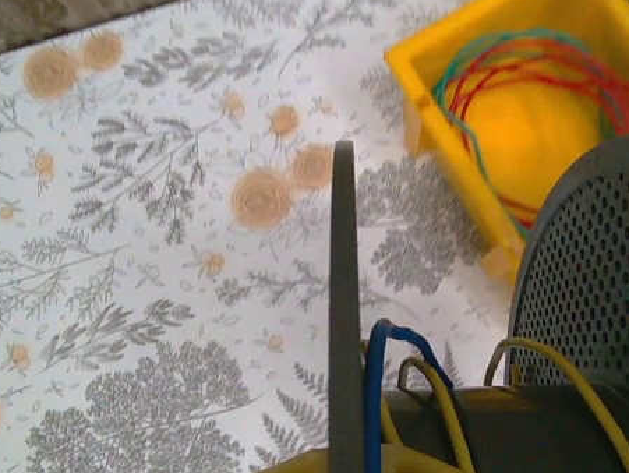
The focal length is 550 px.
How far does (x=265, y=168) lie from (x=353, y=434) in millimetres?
318

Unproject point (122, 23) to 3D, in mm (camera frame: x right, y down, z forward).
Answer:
(-136, -151, 403)

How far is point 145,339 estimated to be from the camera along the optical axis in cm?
36.0

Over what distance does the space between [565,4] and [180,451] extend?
13.81 inches

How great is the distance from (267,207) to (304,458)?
0.944ft

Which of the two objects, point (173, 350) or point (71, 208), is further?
point (71, 208)

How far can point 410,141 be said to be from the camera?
343 mm

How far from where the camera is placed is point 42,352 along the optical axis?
368 mm

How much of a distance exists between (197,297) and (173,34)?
0.613 feet

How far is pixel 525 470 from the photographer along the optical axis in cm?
10.2

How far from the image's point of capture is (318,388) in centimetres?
33.9

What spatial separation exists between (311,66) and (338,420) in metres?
0.34

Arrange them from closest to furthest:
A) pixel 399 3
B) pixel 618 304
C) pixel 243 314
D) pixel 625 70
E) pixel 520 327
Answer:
1. pixel 618 304
2. pixel 520 327
3. pixel 625 70
4. pixel 243 314
5. pixel 399 3

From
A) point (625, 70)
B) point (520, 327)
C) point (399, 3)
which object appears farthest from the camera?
point (399, 3)

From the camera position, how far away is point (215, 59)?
1.274 ft

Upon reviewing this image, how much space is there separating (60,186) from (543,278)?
0.34 metres

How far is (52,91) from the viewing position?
401mm

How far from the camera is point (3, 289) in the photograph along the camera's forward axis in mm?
379

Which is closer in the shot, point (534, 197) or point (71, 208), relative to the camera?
point (534, 197)

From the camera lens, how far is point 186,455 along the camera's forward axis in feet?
1.12

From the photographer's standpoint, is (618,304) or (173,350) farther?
(173,350)

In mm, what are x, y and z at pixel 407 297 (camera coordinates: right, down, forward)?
(59, 39, 341)

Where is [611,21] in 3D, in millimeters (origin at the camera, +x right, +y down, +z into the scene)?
(154, -111, 281)
